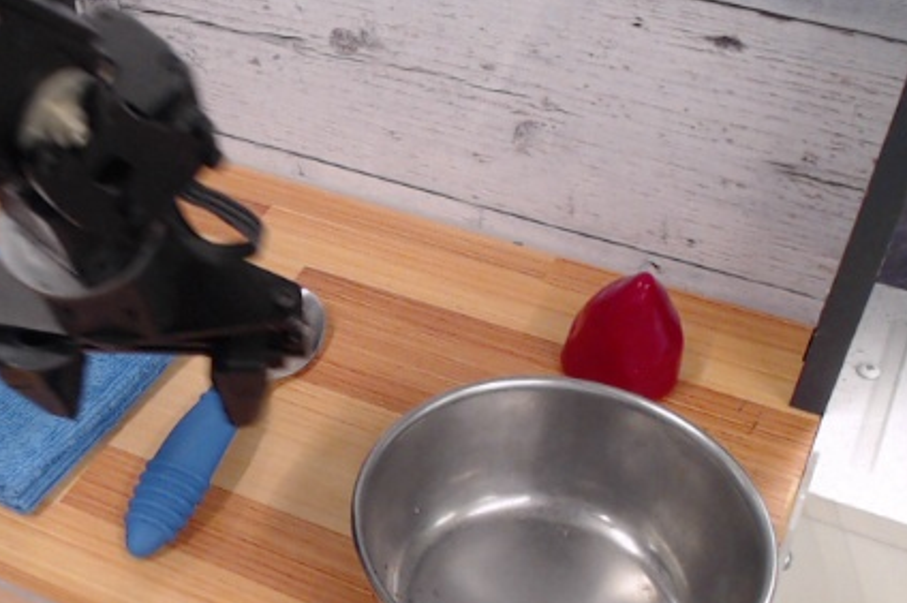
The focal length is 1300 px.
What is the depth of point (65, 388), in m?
0.397
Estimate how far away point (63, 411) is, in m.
0.403
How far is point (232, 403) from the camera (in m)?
0.381
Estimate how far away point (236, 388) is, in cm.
36.7
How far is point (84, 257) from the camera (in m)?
0.292
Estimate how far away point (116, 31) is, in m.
0.284
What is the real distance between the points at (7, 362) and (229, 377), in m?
0.063
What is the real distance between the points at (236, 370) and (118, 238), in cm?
8.3
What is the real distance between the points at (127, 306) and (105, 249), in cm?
3.1
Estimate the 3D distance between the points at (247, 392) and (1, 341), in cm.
7.0
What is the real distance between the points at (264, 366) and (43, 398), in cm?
7.4
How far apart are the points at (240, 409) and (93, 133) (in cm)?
15.2
